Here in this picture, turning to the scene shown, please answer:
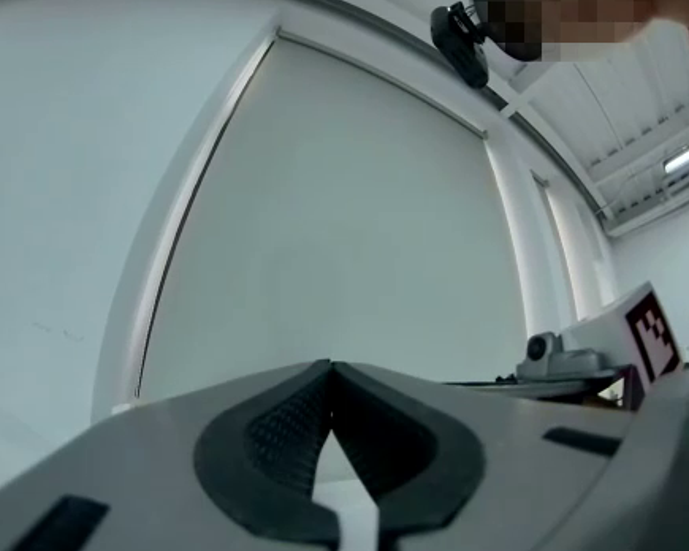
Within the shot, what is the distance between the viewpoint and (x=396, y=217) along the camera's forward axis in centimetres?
84.9

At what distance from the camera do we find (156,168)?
14.63 inches

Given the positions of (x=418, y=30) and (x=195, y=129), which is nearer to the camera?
(x=195, y=129)

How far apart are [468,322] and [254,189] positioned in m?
0.895

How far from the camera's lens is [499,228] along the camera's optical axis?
3.943ft

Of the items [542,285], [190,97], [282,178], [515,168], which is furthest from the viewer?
[515,168]

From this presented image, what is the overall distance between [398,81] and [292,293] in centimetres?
141.4

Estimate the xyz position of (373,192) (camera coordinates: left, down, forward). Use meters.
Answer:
(-0.107, -0.301, 0.833)

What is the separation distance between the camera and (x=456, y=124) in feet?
4.511

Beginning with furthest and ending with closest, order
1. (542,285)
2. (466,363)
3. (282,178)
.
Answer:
(542,285) → (466,363) → (282,178)

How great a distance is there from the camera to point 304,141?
0.760m

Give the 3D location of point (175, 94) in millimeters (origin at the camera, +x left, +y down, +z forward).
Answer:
(432, -455, 419)

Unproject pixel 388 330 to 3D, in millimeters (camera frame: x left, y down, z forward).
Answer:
(-132, 164, 711)

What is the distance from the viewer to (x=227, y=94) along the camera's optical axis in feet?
1.941

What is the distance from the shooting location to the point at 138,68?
1.254 feet

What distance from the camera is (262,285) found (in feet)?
1.906

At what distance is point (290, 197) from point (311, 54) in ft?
3.174

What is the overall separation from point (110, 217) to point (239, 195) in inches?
13.70

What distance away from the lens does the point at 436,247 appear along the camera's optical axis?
0.905m

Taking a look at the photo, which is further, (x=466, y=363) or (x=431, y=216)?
(x=431, y=216)

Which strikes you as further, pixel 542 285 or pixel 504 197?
pixel 504 197

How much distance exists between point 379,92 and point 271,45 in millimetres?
631

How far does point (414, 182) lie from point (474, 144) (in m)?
0.890
